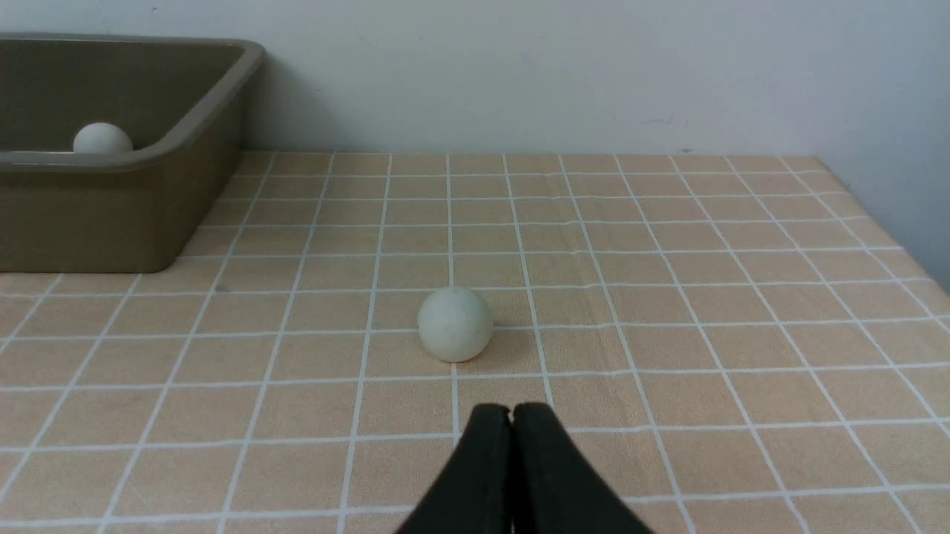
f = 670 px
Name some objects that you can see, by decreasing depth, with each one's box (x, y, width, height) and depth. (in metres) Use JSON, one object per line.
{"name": "brown bin", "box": [0, 34, 264, 239], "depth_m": 0.521}
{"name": "white ball", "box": [73, 122, 60, 32], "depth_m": 0.481}
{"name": "white ball", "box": [418, 286, 75, 77], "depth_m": 0.337}

